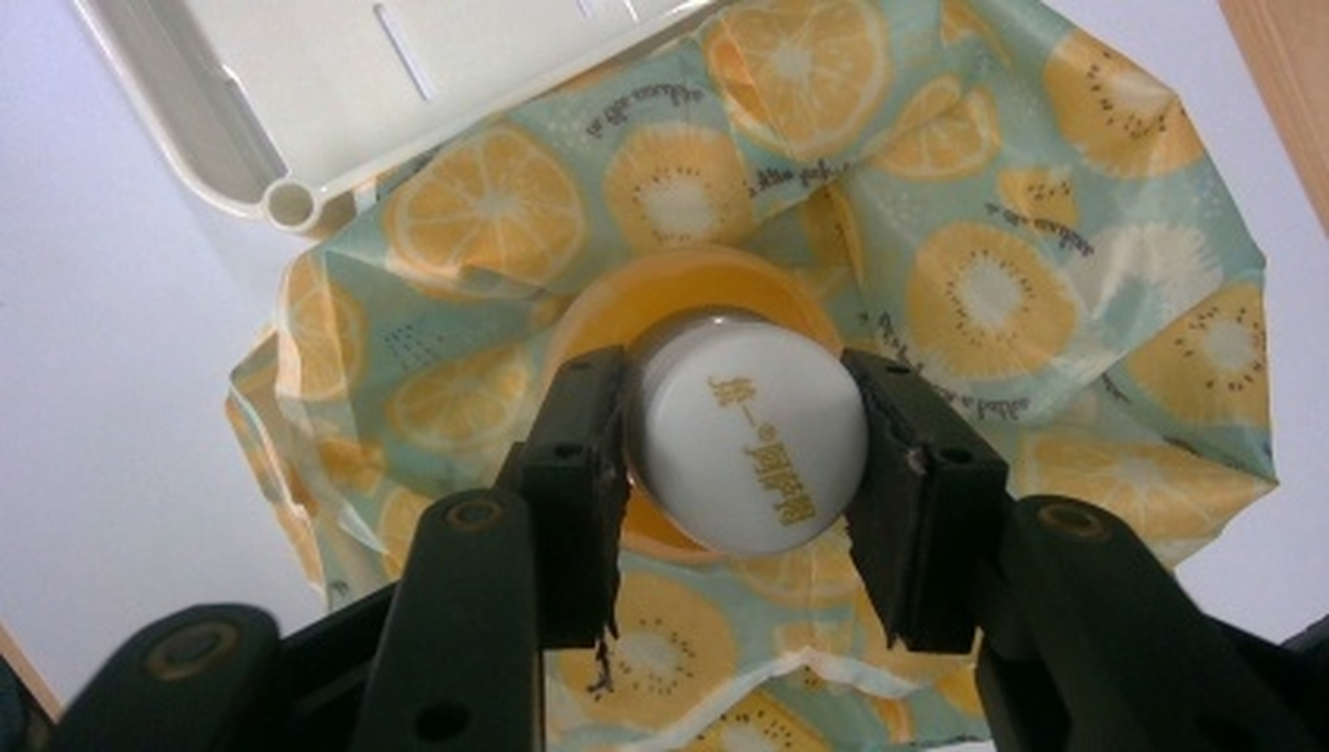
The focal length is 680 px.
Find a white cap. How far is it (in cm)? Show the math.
Pixel: (750, 424)
Edges: (631, 437), (866, 437)
Apparent span = 866 - 631 = 235 px
Real span ~ 3.2 cm
Depth = focal length * real span / apparent span = 680 * 3.2 / 235 = 9.3 cm
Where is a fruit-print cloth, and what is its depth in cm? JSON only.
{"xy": [926, 148], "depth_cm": 20.7}
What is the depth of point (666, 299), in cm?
13.3
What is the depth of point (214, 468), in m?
0.236
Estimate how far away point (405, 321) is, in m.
0.191
